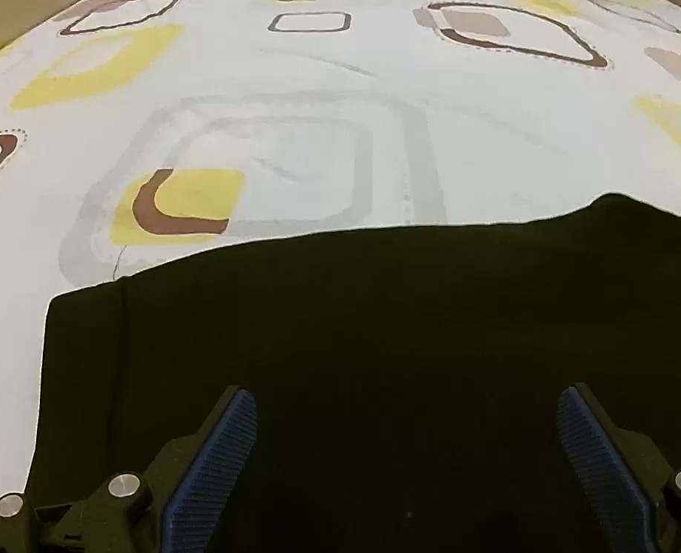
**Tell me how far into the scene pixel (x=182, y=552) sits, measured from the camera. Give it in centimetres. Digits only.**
6.5

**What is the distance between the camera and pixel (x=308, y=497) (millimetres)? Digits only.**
140

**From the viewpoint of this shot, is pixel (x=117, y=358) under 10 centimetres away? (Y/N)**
N

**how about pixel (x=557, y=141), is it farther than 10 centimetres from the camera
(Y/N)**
Y

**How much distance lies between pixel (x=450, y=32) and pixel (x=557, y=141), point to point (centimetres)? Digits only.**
28.1

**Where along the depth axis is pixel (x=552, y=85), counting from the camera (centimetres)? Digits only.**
40.2

